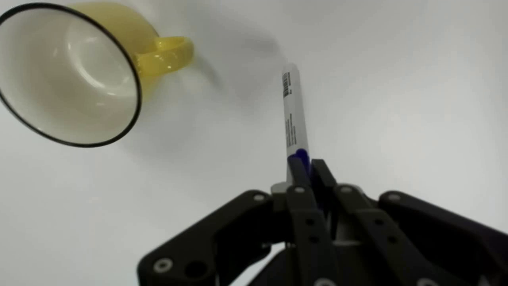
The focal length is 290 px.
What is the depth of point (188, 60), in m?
0.216
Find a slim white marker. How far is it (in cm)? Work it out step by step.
Position in the image: (294, 111)
Edges: (285, 118), (304, 116)
Size in the image = sqrt((304 - 285)**2 + (118 - 116)**2) = 19 px
Physical size ~ 1.4 cm
Distance = focal length * physical size / size in the image = 290 * 1.4 / 19 = 21.4 cm
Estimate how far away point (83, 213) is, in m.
0.370
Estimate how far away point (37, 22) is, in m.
0.183
